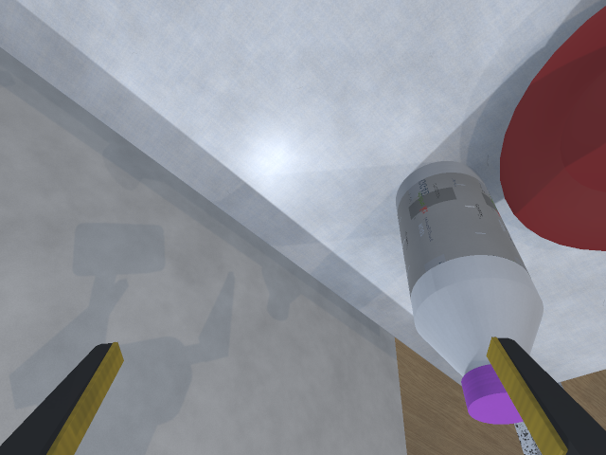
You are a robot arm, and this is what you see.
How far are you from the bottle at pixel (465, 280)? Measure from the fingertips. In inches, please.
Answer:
The fingertips are 4.3 in from the bottle at pixel (465, 280).
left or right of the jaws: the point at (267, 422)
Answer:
It's left for the point at (267, 422).
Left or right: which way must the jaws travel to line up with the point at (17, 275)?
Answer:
Going by the photo, left.
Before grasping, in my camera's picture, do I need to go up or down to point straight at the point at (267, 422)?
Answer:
Go down.
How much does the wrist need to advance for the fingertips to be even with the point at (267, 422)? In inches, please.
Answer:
Approx. 6.8 in.
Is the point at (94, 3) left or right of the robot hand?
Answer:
From what I can see, left.
